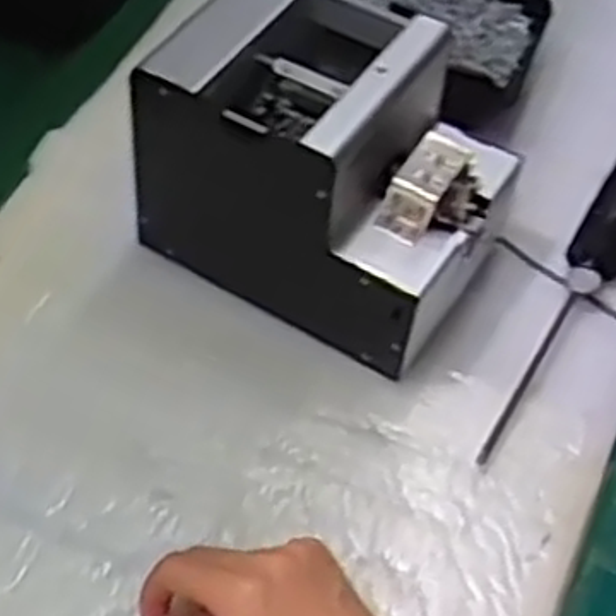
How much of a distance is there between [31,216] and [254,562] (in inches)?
11.50

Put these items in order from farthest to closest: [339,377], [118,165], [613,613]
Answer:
[118,165]
[339,377]
[613,613]

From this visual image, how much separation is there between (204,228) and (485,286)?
0.583 feet

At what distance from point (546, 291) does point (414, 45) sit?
0.178 metres

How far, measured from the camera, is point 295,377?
25.03 inches

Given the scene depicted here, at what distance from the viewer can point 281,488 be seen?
0.578 meters

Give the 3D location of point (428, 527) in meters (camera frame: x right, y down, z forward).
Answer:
(0.059, 0.110, 0.575)

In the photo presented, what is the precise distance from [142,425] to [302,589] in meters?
0.147

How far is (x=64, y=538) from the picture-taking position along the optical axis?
0.555 metres

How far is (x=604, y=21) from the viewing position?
0.992 meters

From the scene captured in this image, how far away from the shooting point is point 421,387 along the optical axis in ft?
2.072

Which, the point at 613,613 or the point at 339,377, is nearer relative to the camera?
the point at 613,613

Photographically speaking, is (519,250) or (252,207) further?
(519,250)

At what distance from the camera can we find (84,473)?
1.885ft

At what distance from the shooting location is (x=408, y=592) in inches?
21.77

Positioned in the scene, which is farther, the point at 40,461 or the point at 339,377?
the point at 339,377

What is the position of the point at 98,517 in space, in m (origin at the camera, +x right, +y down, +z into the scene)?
(-0.107, 0.107, 0.563)

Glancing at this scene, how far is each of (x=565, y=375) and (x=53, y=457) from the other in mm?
280

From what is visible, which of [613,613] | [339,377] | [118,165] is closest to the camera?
[613,613]

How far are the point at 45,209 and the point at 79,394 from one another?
0.144 meters

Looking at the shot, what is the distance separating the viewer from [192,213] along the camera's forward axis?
61.5 centimetres

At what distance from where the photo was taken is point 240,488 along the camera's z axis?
57.2 cm

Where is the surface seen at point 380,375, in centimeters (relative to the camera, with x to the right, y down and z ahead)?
(3.9, 3.7, 63.0)
